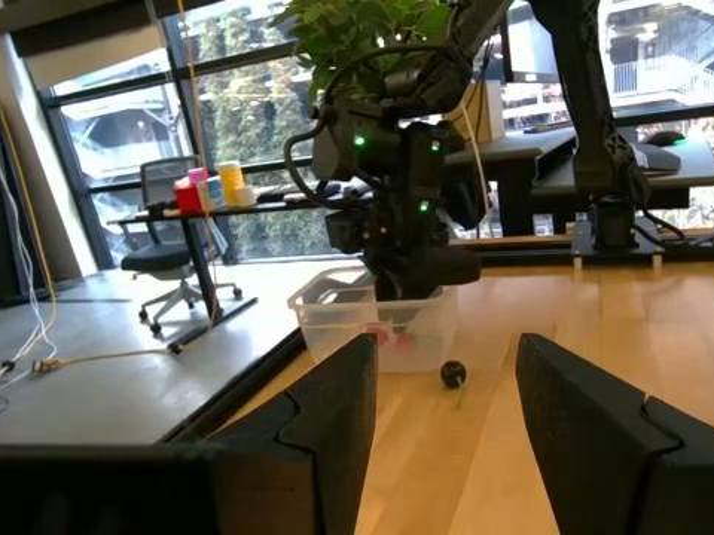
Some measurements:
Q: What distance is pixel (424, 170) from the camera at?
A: About 45.5 centimetres from the camera.
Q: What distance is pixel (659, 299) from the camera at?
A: About 55.0 centimetres from the camera.
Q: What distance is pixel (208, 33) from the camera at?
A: About 342.5 centimetres from the camera.
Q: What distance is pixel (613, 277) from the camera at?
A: About 64.3 centimetres from the camera.
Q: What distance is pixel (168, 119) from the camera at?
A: About 372.6 centimetres from the camera.
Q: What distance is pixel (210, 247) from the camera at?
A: About 347.1 centimetres from the camera.
